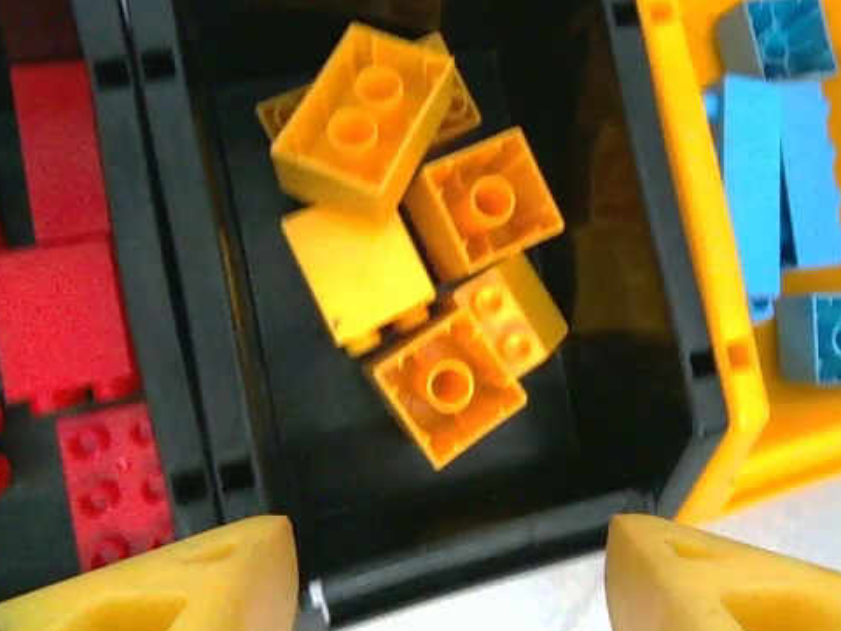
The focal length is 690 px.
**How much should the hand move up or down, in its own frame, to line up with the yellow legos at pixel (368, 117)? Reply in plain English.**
The up/down move of the end effector in its own frame that lines it up with the yellow legos at pixel (368, 117) is 0.034 metres up.

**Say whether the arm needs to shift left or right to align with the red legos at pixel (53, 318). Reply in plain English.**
Left, I think.

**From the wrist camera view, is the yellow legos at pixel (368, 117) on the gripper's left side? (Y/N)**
Y

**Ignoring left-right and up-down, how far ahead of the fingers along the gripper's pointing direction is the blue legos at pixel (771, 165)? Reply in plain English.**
The blue legos at pixel (771, 165) is 0.129 metres ahead.

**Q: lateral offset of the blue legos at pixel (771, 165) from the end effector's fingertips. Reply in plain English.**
Just about 0.096 metres to the right.

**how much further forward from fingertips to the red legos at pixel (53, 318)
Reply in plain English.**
Roughly 0.093 metres ahead of the tips.

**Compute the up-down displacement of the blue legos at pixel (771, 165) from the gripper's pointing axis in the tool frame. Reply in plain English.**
Just 0.018 metres up.

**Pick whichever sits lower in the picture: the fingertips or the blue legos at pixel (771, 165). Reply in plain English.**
The fingertips are lower in the picture.

